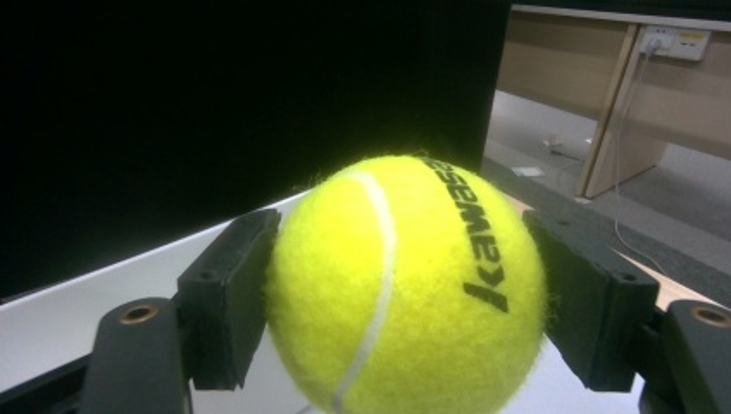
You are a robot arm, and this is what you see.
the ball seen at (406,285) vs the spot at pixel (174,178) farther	spot at pixel (174,178)
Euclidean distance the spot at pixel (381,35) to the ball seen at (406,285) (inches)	50.3
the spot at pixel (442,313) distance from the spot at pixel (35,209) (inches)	50.2
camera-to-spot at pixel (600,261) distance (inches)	2.8
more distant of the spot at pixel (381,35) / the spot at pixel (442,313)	spot at pixel (381,35)
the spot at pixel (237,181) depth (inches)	49.1
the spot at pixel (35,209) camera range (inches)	38.8
